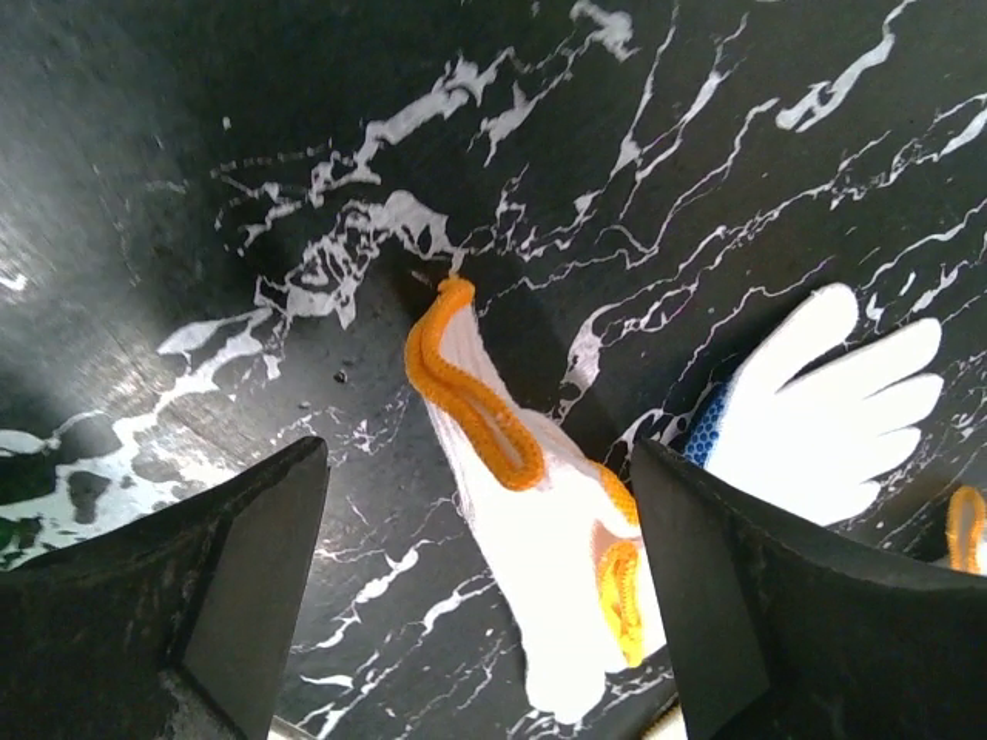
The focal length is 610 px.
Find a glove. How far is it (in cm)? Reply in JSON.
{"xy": [549, 515], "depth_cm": 20.7}
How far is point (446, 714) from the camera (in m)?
0.275
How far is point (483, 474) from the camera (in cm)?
18.9
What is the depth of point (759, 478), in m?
0.279
